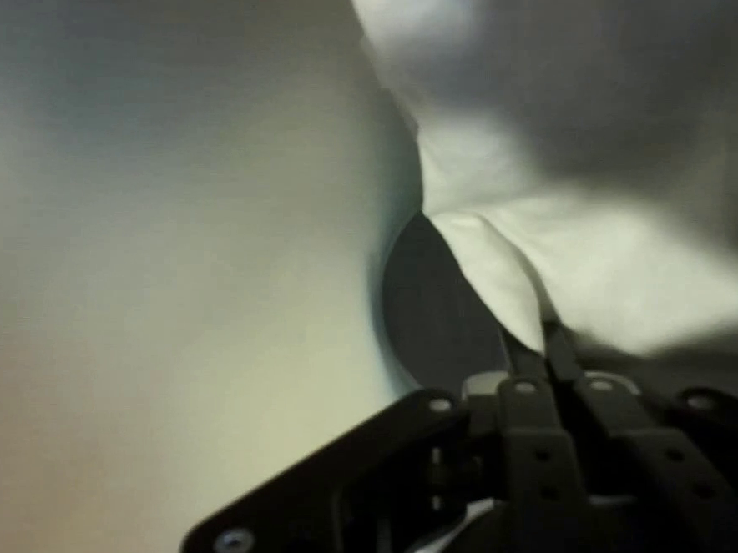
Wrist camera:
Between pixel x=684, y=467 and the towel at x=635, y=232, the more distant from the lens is the towel at x=635, y=232.
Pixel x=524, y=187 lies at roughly 197 millimeters from the camera.
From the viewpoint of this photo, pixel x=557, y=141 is 188 millimeters away.
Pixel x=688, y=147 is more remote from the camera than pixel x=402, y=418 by 76 millimeters.
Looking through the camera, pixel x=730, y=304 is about 194 millimeters away.
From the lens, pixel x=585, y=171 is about 194 millimeters away.
